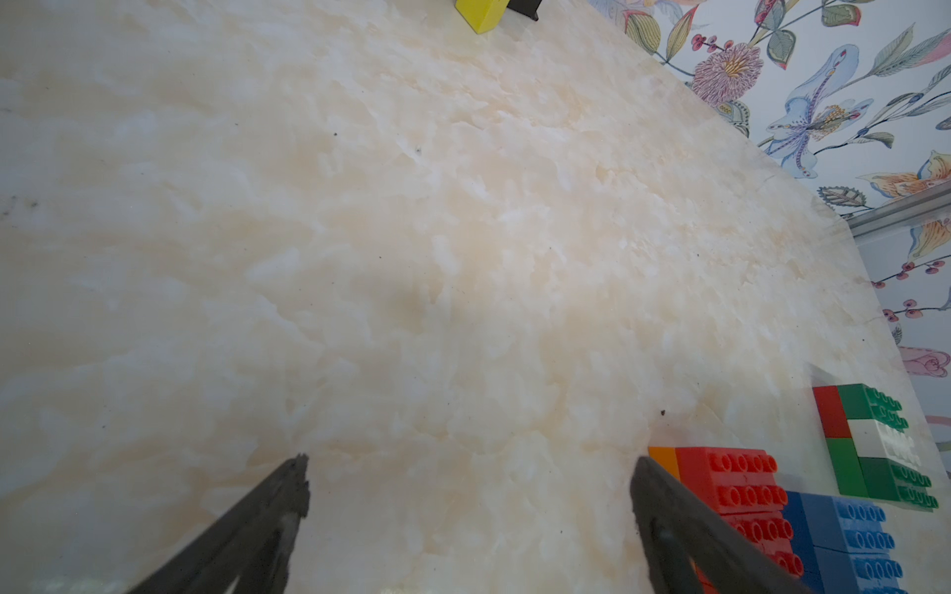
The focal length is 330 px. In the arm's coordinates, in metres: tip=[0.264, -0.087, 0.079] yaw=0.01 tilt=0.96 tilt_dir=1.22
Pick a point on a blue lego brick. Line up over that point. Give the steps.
Blue lego brick: at (853, 574)
Spot straight below the gripper: (402, 464)
Gap right in the image ≈ 0.289 m
Gap up in the image ≈ -0.064 m
Image right, in the arm's axes = (cos(yaw), sin(yaw)) = (cos(0.01), sin(0.01)) = (1.000, 0.010)
Image up, in the arm's axes = (-sin(yaw), cos(yaw)) = (-0.010, 1.000)
Move = gap right × image right + gap up × image up = 0.289 × (1.000, 0.010) + (-0.064) × (-0.010, 1.000) = (0.290, -0.061) m
New position = tip + move = (0.264, -0.087) + (0.290, -0.061) = (0.554, -0.148) m
Length of the move = √(0.290² + (-0.061)²) = 0.296 m
Lined up before moving (within 0.02 m)? 0.296 ≥ 0.02, so no
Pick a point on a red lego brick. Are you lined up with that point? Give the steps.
Red lego brick: at (728, 477)
Spot straight below the gripper: (402, 464)
Gap right in the image ≈ 0.185 m
Gap up in the image ≈ -0.009 m
Image right, in the arm's axes = (cos(yaw), sin(yaw)) = (cos(0.01), sin(0.01)) = (1.000, 0.010)
Image up, in the arm's axes = (-sin(yaw), cos(yaw)) = (-0.010, 1.000)
Move = gap right × image right + gap up × image up = 0.185 × (1.000, 0.010) + (-0.009) × (-0.010, 1.000) = (0.185, -0.007) m
New position = tip + move = (0.264, -0.087) + (0.185, -0.007) = (0.449, -0.094) m
Length of the move = √(0.185² + (-0.007)²) = 0.185 m
Lined up (within 0.02 m)? 0.185 ≥ 0.02, so no
